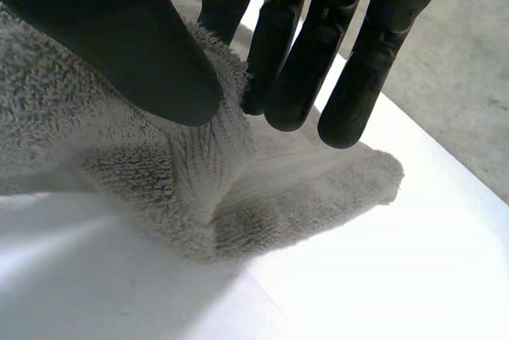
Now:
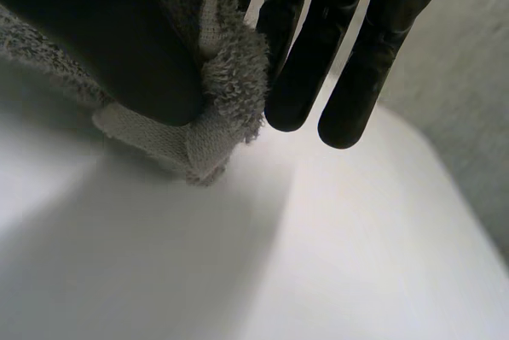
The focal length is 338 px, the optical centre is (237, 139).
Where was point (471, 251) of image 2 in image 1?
out of view
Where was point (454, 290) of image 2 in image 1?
out of view
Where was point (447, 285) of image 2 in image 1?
out of view
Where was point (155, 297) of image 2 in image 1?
out of view
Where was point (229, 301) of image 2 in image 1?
out of view
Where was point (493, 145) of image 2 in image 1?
out of view
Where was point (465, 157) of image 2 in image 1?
out of view
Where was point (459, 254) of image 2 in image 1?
out of view
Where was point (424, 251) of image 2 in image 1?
out of view
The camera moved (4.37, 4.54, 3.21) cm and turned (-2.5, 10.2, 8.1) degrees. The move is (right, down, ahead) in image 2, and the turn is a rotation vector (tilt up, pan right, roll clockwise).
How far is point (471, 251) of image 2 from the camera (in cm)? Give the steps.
In image 1: out of view, so can't triangulate
Estimated depth ≈ 34.5 cm
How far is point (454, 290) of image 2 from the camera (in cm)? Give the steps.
In image 1: out of view, so can't triangulate
Estimated depth ≈ 26.4 cm
